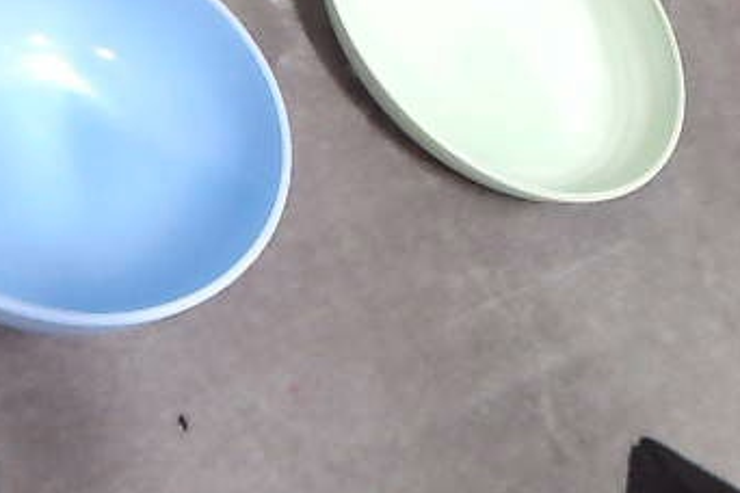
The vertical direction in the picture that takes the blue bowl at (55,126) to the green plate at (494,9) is up.
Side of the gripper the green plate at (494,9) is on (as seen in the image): right
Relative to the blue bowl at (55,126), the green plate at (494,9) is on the right in the image.
